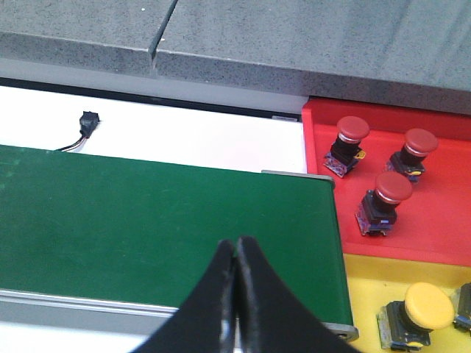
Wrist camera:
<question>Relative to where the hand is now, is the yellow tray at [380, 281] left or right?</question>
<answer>Easy: right.</answer>
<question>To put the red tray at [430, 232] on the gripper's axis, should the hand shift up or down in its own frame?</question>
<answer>In the gripper's frame, pointing straight at the red tray at [430, 232] requires the gripper to move down.</answer>
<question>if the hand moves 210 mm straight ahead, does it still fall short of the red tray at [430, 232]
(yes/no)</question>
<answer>Yes</answer>
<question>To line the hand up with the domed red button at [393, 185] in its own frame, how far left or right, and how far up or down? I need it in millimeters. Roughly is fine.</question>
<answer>To center the domed red button at [393, 185] on the tool axis, the gripper moves 159 mm to the right and 77 mm down.</answer>
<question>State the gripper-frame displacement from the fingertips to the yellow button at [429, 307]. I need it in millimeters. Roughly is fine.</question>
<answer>Roughly 152 mm to the right, 135 mm down and 137 mm forward.</answer>
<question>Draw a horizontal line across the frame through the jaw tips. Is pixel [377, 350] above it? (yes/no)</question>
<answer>No.</answer>
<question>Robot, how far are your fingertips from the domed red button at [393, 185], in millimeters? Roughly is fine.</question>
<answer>The domed red button at [393, 185] is 303 mm away.</answer>
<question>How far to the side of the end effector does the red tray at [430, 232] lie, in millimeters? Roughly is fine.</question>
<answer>Probably 227 mm to the right.</answer>
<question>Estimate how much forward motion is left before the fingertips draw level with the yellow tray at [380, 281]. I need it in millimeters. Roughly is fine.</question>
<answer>It's 221 mm.</answer>
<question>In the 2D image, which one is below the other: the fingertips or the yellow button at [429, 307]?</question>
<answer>The yellow button at [429, 307] appears below the fingertips in the 2D image.</answer>
